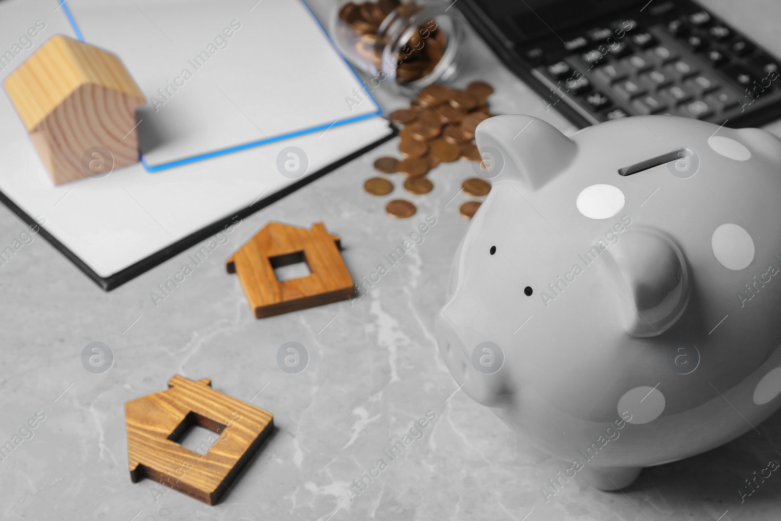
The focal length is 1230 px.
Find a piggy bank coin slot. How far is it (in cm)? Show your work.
Position in the image: (656, 161)
Edge pixels: (619, 173), (691, 151)
Size in the image = sqrt((691 - 619)**2 + (173 - 151)**2) = 75 px
True size ~ 2.7 cm
Distance from the camera = focal length * true size / size in the image = 1230 * 2.7 / 75 = 44.3 cm
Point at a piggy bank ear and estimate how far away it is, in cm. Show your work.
Position in the image: (525, 148)
Edge pixels: (475, 131), (569, 162)
Size in the image = sqrt((569 - 475)**2 + (162 - 131)**2) = 99 px
True size ~ 3.5 cm
Distance from the camera = focal length * true size / size in the image = 1230 * 3.5 / 99 = 43.5 cm
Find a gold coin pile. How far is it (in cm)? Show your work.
Position in the image: (437, 140)
Edge pixels: (394, 216), (475, 81)
Size in the image = sqrt((475 - 394)**2 + (216 - 81)**2) = 157 px
True size ~ 8.3 cm
Distance from the camera = focal length * true size / size in the image = 1230 * 8.3 / 157 = 65.0 cm
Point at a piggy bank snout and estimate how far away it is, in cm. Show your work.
Position in the image: (474, 364)
Edge pixels: (437, 320), (504, 399)
Size in the image = sqrt((504 - 437)**2 + (399 - 320)**2) = 104 px
True size ~ 3.7 cm
Distance from the camera = focal length * true size / size in the image = 1230 * 3.7 / 104 = 43.8 cm
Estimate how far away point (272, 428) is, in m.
0.51
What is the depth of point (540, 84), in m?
0.67
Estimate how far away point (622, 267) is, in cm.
39.8
